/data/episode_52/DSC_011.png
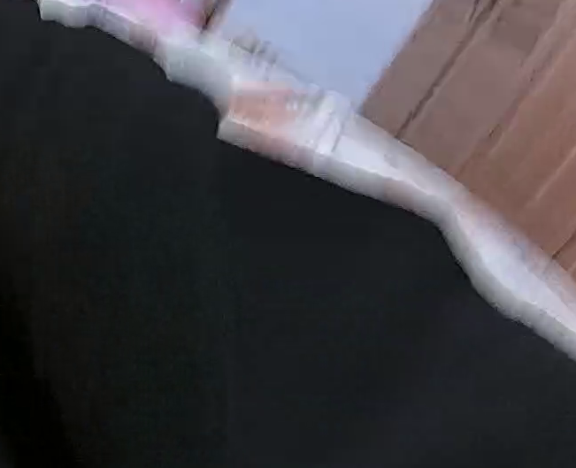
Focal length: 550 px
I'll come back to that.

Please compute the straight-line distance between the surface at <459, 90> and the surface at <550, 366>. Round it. 1.2m
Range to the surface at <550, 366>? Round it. 0.3m
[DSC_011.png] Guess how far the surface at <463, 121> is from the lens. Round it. 1.3m
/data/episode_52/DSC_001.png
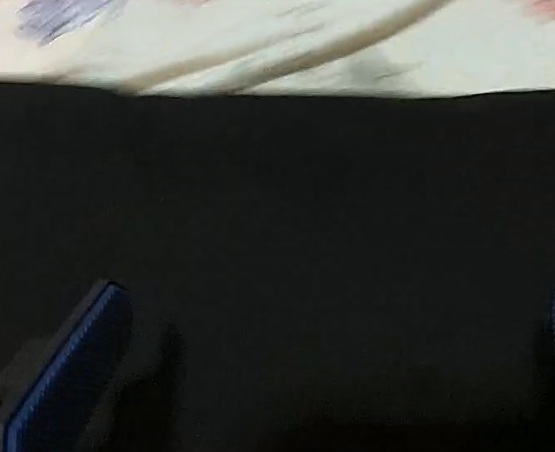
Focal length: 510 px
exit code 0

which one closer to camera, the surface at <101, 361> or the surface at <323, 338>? the surface at <101, 361>
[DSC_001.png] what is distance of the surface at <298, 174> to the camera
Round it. 0.2m
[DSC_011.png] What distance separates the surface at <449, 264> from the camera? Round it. 0.3m
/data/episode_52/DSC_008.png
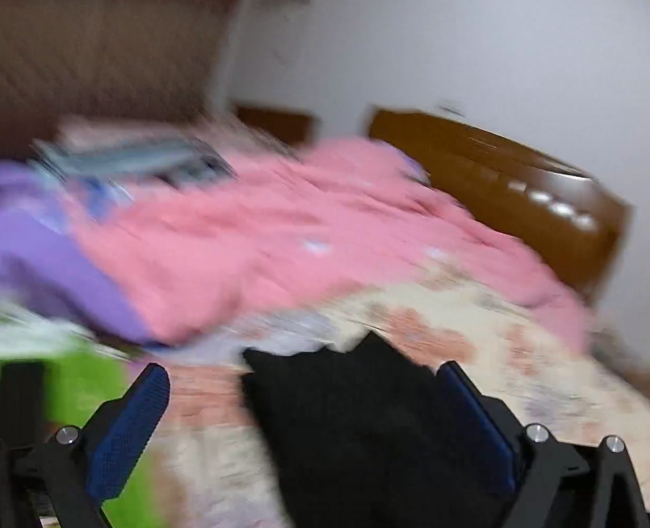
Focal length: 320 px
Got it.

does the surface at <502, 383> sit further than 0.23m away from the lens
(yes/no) yes
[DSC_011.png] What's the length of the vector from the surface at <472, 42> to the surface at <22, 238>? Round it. 1.5m
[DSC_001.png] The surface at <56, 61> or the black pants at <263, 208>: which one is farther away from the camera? the surface at <56, 61>
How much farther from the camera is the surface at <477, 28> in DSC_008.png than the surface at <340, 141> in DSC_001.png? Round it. 1.4m
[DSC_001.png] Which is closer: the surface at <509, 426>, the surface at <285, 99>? the surface at <509, 426>
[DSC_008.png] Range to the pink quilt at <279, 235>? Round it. 0.6m
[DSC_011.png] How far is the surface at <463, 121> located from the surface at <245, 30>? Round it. 0.8m
